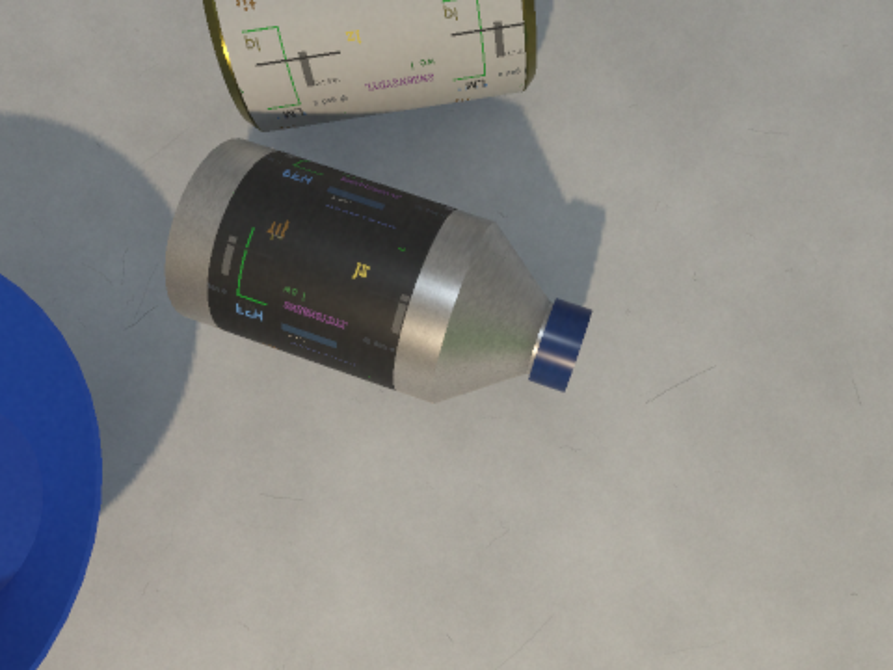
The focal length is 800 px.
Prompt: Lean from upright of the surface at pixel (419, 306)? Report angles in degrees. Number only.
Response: 72

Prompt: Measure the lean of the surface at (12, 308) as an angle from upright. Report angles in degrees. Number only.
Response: 41

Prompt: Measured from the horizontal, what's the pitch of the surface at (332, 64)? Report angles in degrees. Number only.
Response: 59

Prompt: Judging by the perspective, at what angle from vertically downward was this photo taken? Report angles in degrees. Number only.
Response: 14

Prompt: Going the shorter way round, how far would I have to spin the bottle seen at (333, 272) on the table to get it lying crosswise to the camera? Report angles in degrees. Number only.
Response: 20

